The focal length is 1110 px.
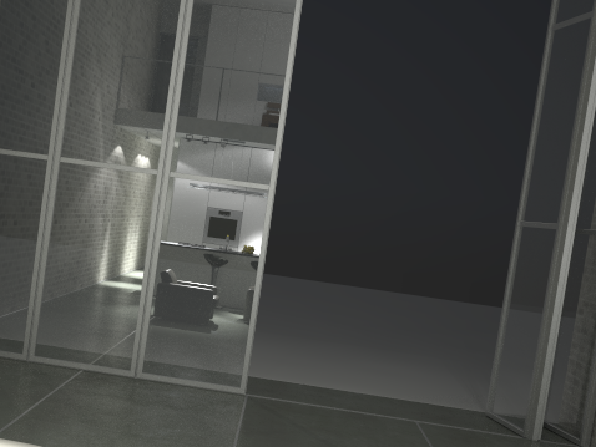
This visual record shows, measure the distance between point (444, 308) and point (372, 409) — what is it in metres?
17.7

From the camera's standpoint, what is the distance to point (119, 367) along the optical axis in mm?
10619

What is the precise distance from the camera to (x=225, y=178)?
10616mm

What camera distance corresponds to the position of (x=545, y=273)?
10799mm

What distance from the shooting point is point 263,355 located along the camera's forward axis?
13.8m

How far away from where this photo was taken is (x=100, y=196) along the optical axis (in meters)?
10.6

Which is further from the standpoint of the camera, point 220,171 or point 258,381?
point 258,381

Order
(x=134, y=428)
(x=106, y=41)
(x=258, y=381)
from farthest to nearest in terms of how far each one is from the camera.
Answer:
(x=258, y=381) → (x=106, y=41) → (x=134, y=428)

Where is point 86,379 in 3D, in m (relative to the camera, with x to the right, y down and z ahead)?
(-1.97, 1.45, 10.13)

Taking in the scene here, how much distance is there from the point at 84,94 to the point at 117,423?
143 inches

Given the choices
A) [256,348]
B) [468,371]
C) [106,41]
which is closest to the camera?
[106,41]

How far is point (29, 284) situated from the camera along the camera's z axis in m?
10.6

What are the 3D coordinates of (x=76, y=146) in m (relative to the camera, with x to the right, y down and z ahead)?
(-2.14, -0.75, 10.60)

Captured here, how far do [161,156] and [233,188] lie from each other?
2.50 feet

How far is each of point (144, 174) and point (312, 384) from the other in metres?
3.10

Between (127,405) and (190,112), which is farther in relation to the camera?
(190,112)

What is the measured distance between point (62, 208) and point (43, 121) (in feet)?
2.85

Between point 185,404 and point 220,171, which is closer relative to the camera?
point 185,404

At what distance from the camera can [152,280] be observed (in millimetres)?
10597

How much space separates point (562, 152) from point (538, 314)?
5.07 ft

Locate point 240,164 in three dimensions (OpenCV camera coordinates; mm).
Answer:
(-558, -558, 10612)

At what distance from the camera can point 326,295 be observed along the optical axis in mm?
26608

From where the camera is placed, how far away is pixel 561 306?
419 inches
